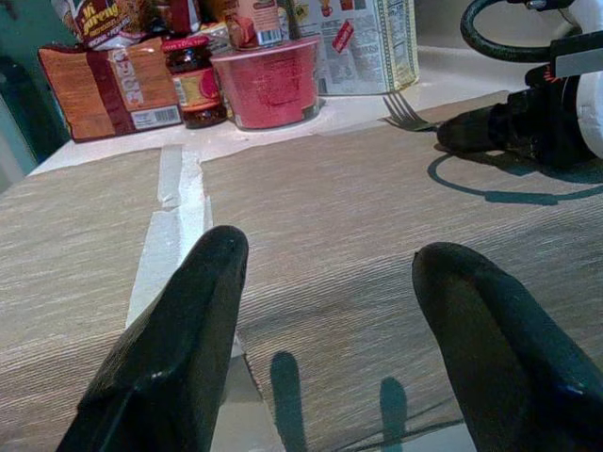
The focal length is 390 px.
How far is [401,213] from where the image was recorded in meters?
0.223

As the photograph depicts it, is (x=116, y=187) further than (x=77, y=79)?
No

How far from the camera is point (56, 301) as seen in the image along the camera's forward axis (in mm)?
197

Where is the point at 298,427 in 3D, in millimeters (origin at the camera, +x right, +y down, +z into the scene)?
(-4, 121, 223)

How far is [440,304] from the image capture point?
91 millimetres

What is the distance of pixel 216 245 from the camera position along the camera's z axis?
0.295 ft

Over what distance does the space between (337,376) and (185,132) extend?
408 mm

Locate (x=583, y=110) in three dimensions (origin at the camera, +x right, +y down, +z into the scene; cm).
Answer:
(15.3, -6.2, 20.6)

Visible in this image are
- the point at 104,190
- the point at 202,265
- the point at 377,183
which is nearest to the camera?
the point at 202,265

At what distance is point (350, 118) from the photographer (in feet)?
1.432

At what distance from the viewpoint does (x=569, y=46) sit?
141mm

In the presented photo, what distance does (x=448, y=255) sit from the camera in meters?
0.090

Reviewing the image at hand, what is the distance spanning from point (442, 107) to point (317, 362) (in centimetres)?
31.8

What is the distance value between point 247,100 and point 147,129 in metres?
0.200

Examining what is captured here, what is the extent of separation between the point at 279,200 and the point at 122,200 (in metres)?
0.143

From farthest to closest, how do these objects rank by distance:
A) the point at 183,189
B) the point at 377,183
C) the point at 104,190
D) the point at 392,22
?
the point at 392,22, the point at 104,190, the point at 183,189, the point at 377,183

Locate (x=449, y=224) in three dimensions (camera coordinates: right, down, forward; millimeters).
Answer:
(79, 0, 205)

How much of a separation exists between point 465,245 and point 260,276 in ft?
0.345

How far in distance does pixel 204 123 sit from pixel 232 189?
0.253m

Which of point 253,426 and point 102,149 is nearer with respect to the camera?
point 253,426

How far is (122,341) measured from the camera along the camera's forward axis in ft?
0.215

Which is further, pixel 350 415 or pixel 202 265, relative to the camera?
pixel 350 415

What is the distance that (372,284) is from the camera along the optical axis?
190 mm
